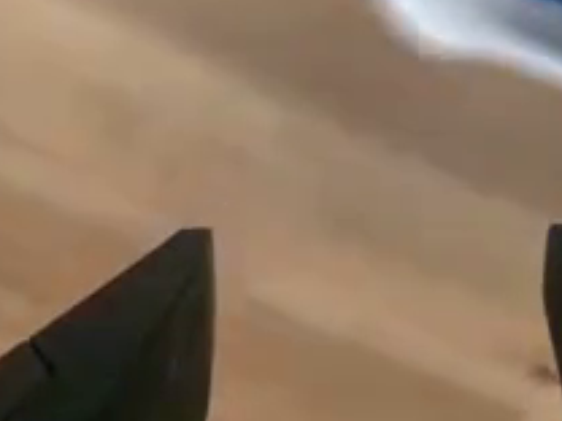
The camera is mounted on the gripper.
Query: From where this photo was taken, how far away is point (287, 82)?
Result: 24.8 centimeters
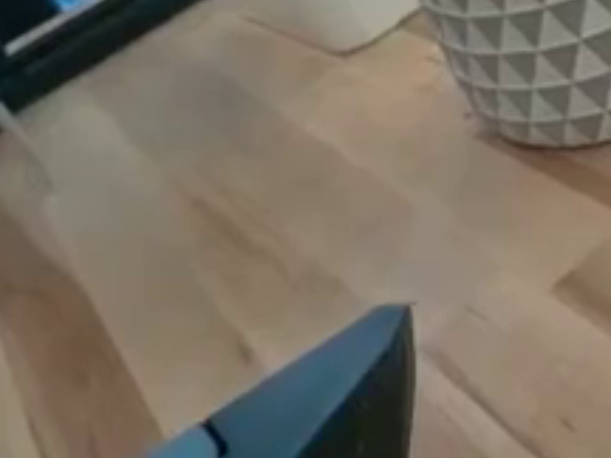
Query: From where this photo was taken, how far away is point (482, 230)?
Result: 37.3 centimeters
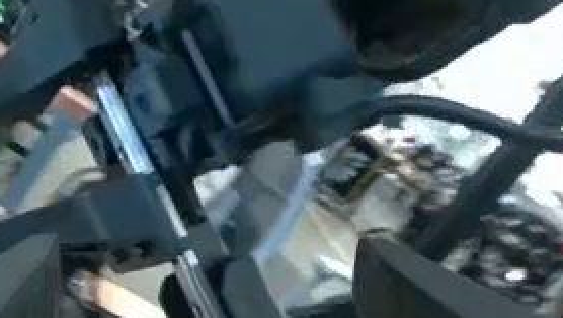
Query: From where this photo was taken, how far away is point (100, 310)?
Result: 79.2 centimeters
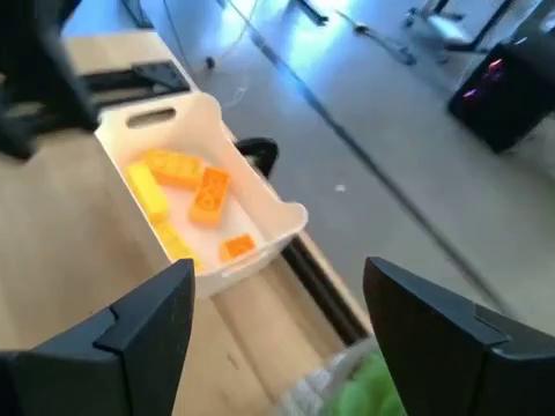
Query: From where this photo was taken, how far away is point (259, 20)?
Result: 260.7 centimeters
